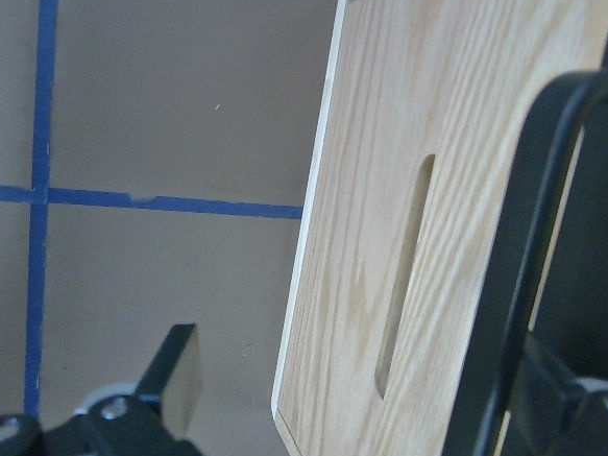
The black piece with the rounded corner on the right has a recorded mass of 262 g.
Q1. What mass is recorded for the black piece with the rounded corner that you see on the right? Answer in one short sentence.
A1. Its recorded mass is 262 g.

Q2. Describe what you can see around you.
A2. A pale wooden panel with a long, narrow slot stands out against a plain grey surface marked with crossing blue lines. A smooth black piece with a rounded corner runs along the right side. Blurry dark gripper parts show at the bottom corners.

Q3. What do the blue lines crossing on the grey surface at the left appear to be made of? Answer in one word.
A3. Tape

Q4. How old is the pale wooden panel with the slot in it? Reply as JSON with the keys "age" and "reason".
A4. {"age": null, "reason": "The panel's age can't be told from the photo."}

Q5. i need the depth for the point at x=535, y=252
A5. 0.115 m

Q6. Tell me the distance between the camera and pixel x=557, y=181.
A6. 0.113 m

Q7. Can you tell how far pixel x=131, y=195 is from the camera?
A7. 0.329 m

